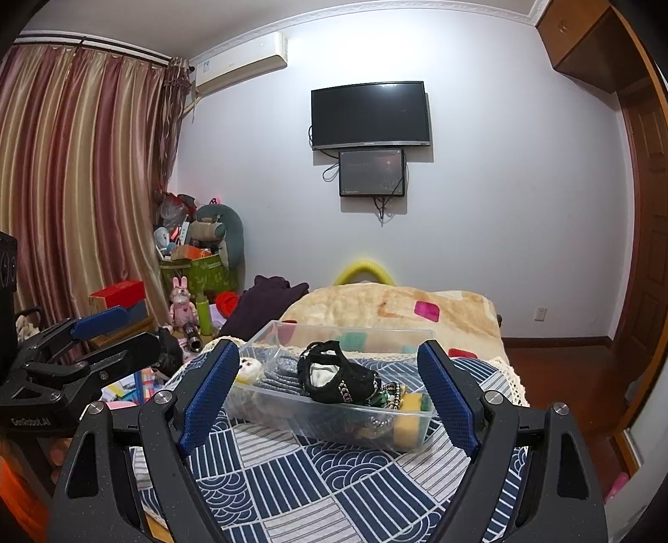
Say the depth of the yellow sponge at <408, 414>. Report lengths in meters. Answer in a sentence.
The yellow sponge at <408, 414> sits about 0.21 m away.

The bin at <334, 419> or pixel <502, 256>: which one is nearer the camera? Answer in a sentence.
The bin at <334, 419> is closest.

Distance of pixel <129, 285> from the lens? Report lengths in meters. Tell me briefly.
Roughly 0.94 m from the viewpoint.

I'd like the distance from the camera to pixel <161, 337>. Report lengths in meters. Answer in a sentence.
That's 0.73 m.

Roughly how far is the yellow sponge at <408, 414> from pixel <153, 253> in the actual scene? Report lengths in meters. Answer in a sentence.
The distance is about 1.97 m.

